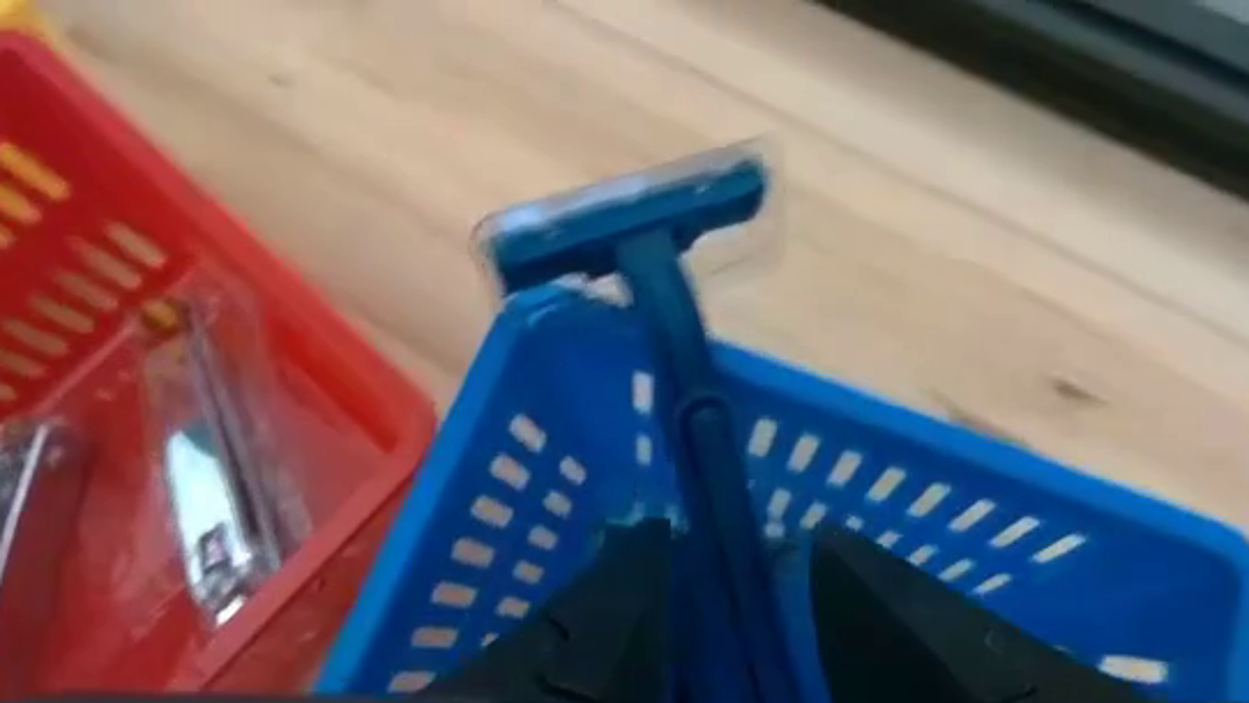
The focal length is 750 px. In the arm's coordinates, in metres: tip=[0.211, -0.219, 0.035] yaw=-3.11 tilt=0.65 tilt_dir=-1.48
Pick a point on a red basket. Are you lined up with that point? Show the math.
Red basket: pixel (86, 227)
Where the gripper would land if it went straight down: (757, 545)
Gap right in the picture: about -0.134 m
Gap up in the picture: about 0.068 m
Picture right, in the arm's axes = (cos(yaw), sin(yaw)) = (cos(-3.11), sin(-3.11)) = (-1.000, -0.032)
Picture up, in the arm's axes = (-sin(yaw), cos(yaw)) = (0.032, -1.000)
Move = gap right * picture right + gap up * picture up = -0.134 * (-1.000, -0.032) + 0.068 * (0.032, -1.000) = (0.136, -0.064) m
Target = tip + move = (0.211, -0.219) + (0.136, -0.064) = (0.347, -0.283) m
Distance to move = sqrt(0.136^2 + (-0.064)^2) = 0.150 m
Lined up (within 0.02 m)? 0.150 >= 0.02, so no
